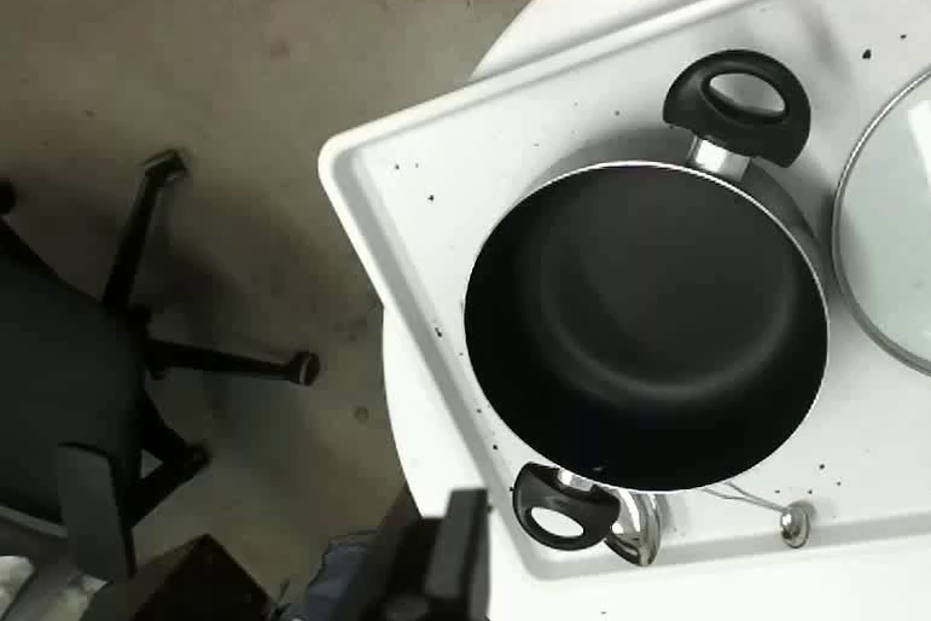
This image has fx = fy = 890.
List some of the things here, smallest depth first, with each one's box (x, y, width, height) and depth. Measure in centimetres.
1. black cooking pot: [465, 51, 362, 499]; 69.3 cm
2. metal ladle: [700, 482, 113, 67]; 76.2 cm

